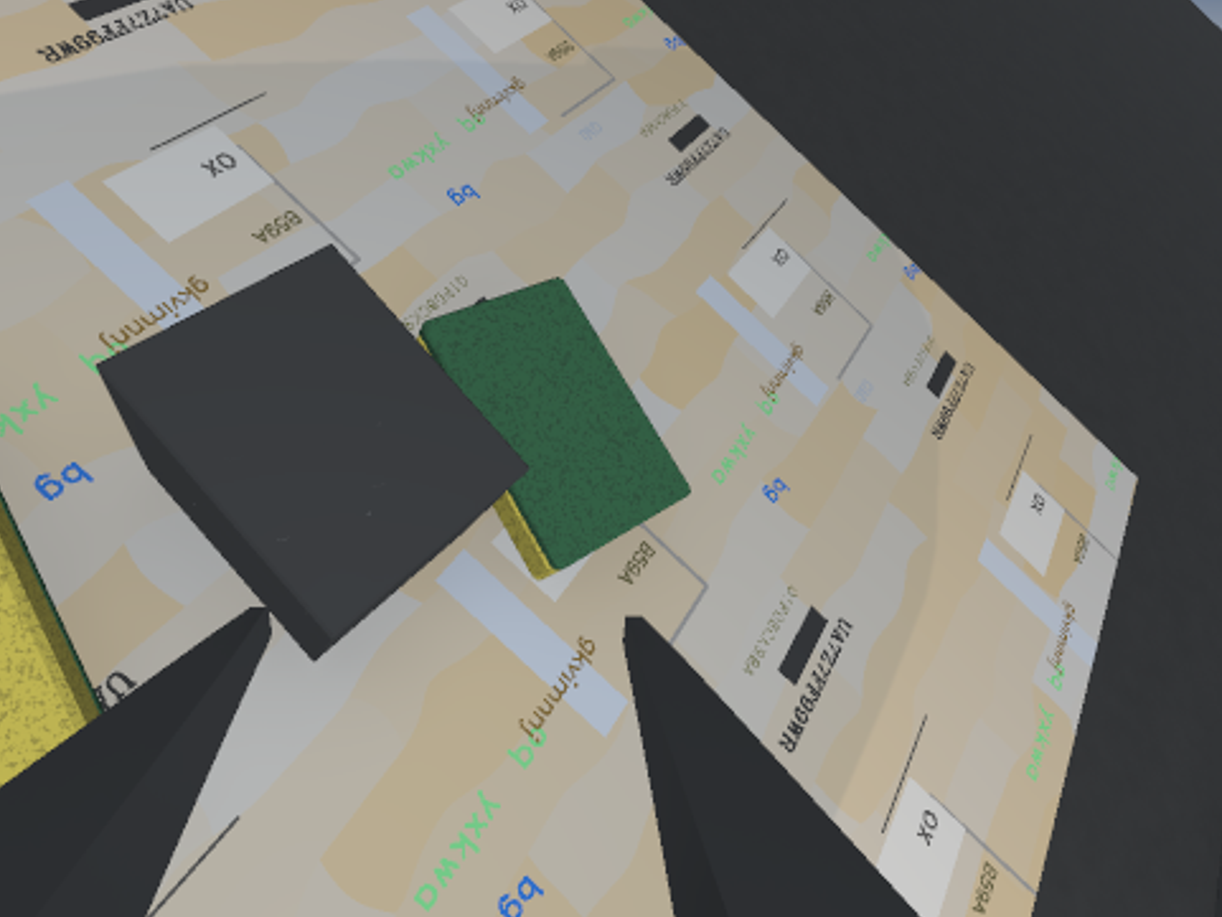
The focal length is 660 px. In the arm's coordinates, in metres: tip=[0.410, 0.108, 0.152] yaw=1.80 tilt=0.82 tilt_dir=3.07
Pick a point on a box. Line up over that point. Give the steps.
Box: pixel (311, 443)
Spot straight below the gripper: (378, 660)
Error right in the image ≈ -0.029 m
Error up in the image ≈ 0.041 m
Image right, in the arm's axes = (cos(yaw), sin(yaw)) = (cos(1.80), sin(1.80)) = (-0.227, 0.974)
Image up, in the arm's axes = (-sin(yaw), cos(yaw)) = (-0.974, -0.227)
Move = error right · image right + error up · image up = -0.029 · (-0.227, 0.974) + 0.041 · (-0.974, -0.227) = (-0.033, -0.038) m
Target = tip + move = (0.410, 0.108) + (-0.033, -0.038) = (0.377, 0.070) m
Length of the move = √((-0.033)² + (-0.038)²) = 0.050 m
Lined up to begin with (within 0.02 m)? 0.050 ≥ 0.02, so no
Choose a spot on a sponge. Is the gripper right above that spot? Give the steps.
Sponge: pixel (557, 422)
Spot straight below the gripper: (378, 660)
Error right in the image ≈ 0.049 m
Error up in the image ≈ 0.078 m
Image right, in the arm's axes = (cos(yaw), sin(yaw)) = (cos(1.80), sin(1.80)) = (-0.227, 0.974)
Image up, in the arm's axes = (-sin(yaw), cos(yaw)) = (-0.974, -0.227)
Move = error right · image right + error up · image up = 0.049 · (-0.227, 0.974) + 0.078 · (-0.974, -0.227) = (-0.087, 0.030) m
Target = tip + move = (0.410, 0.108) + (-0.087, 0.030) = (0.323, 0.138) m
Length of the move = √((-0.087)² + 0.030²) = 0.092 m
Lined up (within 0.02 m)? 0.092 ≥ 0.02, so no
